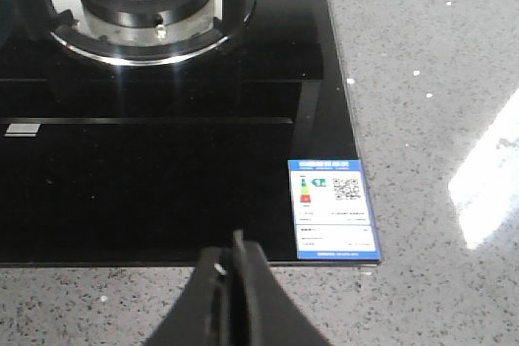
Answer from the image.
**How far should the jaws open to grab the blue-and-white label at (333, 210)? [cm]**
4.7 centimeters

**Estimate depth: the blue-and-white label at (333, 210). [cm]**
28.7 centimeters

